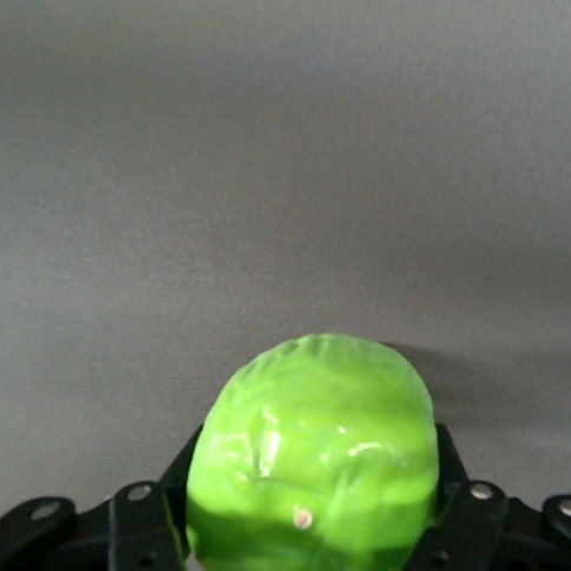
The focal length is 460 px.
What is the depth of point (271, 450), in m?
0.105
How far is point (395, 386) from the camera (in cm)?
11.8
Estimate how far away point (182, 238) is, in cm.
18.4
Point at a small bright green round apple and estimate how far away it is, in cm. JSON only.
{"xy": [314, 466], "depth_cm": 10.4}
